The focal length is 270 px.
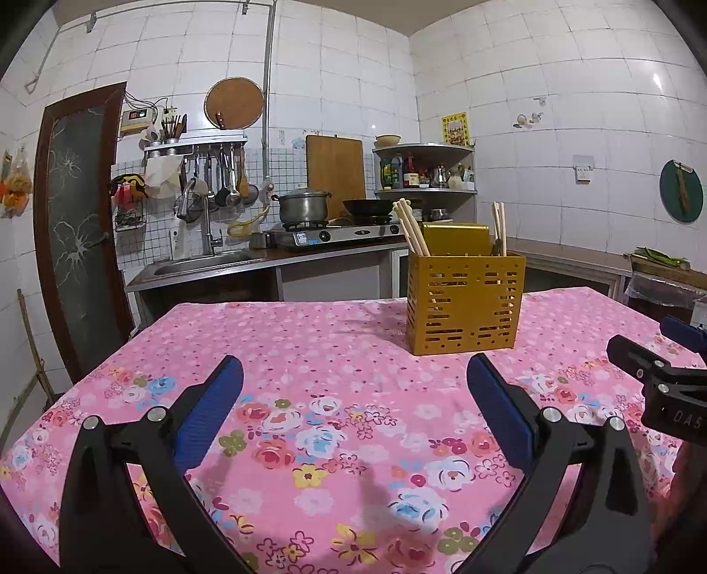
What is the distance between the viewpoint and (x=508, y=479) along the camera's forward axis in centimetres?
14.0

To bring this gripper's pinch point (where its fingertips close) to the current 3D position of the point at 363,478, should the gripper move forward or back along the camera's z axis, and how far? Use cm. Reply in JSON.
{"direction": "forward", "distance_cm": 3.3}

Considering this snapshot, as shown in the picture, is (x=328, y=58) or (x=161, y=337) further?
(x=328, y=58)

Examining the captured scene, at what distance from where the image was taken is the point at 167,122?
1.030 meters

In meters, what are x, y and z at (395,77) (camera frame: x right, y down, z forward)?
(0.365, -1.745, 1.837)

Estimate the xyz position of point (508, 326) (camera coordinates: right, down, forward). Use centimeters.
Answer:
(21.4, 6.2, 33.0)

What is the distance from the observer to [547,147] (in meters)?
1.240

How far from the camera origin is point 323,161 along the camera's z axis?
1.649m

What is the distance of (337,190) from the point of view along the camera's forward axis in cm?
174.6

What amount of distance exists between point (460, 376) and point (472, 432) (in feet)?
0.292

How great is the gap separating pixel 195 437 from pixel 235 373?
1.45 inches

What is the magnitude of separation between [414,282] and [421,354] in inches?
3.76

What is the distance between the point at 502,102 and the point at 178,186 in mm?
2097

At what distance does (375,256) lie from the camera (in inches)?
54.63

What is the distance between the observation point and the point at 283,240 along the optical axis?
4.164ft

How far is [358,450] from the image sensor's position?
19.2 cm

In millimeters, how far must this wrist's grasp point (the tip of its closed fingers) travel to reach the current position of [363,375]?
185

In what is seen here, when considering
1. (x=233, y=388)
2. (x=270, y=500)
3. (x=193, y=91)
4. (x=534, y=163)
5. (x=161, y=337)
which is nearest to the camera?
(x=233, y=388)

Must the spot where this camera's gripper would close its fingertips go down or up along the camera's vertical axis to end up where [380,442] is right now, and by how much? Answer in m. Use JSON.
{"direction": "down", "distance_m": 0.100}

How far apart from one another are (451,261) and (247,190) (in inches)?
53.16

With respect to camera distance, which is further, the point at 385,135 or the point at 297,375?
the point at 385,135

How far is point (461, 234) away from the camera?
377mm

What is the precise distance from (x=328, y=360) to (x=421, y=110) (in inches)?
94.19

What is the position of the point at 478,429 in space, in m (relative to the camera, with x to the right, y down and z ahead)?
(0.112, 0.132, 0.199)

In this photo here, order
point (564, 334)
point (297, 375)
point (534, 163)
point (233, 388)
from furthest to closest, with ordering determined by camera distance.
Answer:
point (534, 163) > point (564, 334) > point (297, 375) > point (233, 388)

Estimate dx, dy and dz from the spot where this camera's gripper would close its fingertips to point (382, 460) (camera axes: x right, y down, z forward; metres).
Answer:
(0.024, 0.105, 0.050)
